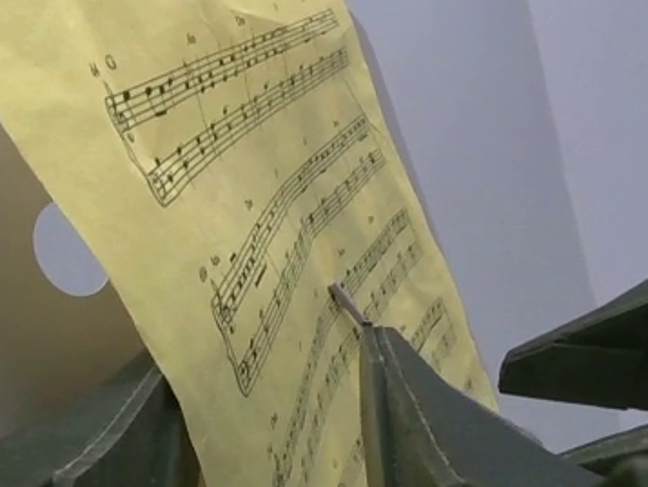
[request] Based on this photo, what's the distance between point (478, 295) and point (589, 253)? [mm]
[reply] 162 mm.
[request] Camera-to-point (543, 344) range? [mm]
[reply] 250 mm.
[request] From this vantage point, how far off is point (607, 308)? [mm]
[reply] 247 mm.
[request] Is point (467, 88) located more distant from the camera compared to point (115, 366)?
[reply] Yes.
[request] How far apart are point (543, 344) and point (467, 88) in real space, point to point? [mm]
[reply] 499 mm.
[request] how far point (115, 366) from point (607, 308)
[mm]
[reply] 175 mm.
